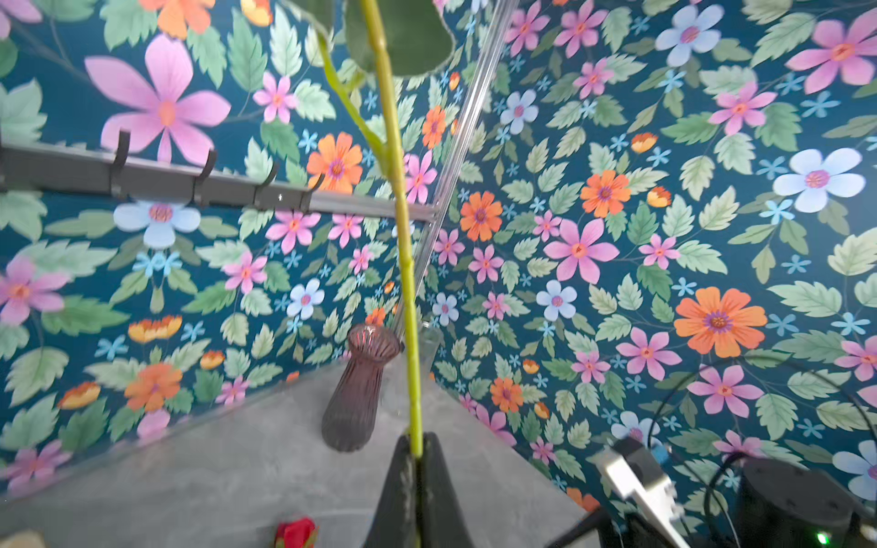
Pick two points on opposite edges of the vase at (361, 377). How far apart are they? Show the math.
Real span ≈ 23.0 cm
Edge pixels: (337, 449), (379, 326)
Apparent span = √((379 - 337)² + (449 - 326)²) = 130 px
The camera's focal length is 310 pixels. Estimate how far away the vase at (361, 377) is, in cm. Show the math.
Depth = focal length · real span / apparent span = 310 · 23.0 / 130 = 54.8 cm
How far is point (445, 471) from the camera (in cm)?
7.7
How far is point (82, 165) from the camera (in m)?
0.301
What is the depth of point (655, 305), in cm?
60.3
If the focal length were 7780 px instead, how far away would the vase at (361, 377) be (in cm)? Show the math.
Depth = focal length · real span / apparent span = 7780 · 23.0 / 130 = 1376.5 cm
